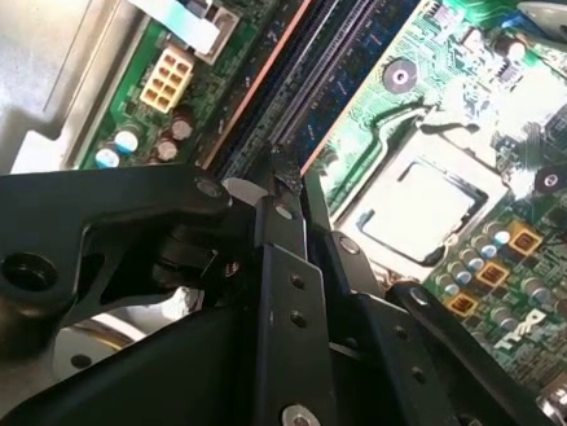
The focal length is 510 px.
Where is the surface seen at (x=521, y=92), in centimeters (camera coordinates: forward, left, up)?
(18.2, -8.3, 4.2)

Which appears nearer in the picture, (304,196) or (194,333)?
(194,333)

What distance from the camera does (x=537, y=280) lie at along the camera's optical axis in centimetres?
22.2

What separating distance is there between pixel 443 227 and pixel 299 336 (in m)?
0.136

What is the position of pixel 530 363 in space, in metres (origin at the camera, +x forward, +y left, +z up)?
(0.247, -0.118, -0.072)

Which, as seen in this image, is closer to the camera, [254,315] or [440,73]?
[254,315]

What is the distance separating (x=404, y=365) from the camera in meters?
0.085

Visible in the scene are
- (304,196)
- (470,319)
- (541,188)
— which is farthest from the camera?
(470,319)

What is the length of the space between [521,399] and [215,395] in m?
0.060

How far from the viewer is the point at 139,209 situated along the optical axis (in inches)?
3.63

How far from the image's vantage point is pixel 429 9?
0.166 meters

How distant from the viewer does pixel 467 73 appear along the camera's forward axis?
177 millimetres

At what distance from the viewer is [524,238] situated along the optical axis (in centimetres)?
20.5

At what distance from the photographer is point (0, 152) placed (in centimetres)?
19.5

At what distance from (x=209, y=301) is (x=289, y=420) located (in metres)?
0.051

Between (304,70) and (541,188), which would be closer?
(304,70)

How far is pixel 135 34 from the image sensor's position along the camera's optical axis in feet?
0.566

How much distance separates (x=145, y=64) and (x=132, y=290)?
9.3 cm

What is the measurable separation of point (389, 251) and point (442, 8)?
9.1cm

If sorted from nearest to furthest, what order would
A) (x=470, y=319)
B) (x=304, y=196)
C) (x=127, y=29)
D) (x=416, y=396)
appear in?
(x=416, y=396), (x=304, y=196), (x=127, y=29), (x=470, y=319)

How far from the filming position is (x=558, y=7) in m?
0.126

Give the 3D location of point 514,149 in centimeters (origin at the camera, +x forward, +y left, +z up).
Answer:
(19.2, -8.6, 2.4)
